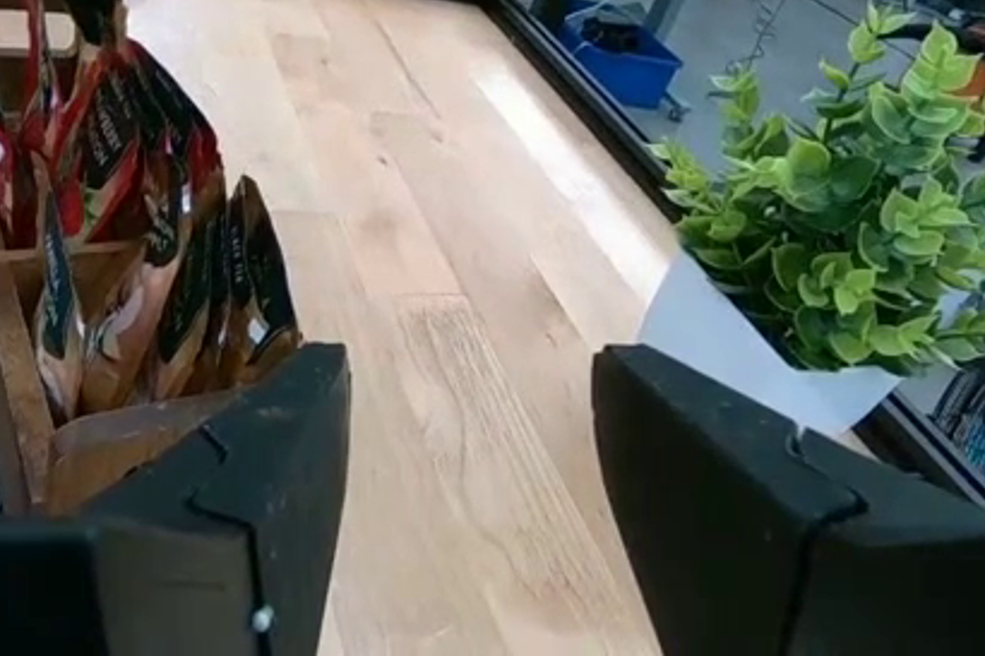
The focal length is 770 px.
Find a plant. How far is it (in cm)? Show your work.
Location: (842, 227)
Edges: (766, 337), (976, 109)
Apparent size = √((976 - 766)² + (337 - 109)²) = 310 px
Real size ≈ 9.1 cm
Depth = focal length · real size / apparent size = 770 · 9.1 / 310 = 22.6 cm
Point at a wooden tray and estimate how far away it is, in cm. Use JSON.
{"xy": [63, 462], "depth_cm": 16.5}
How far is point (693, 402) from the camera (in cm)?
8.1
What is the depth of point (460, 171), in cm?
43.0
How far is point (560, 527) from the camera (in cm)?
25.8
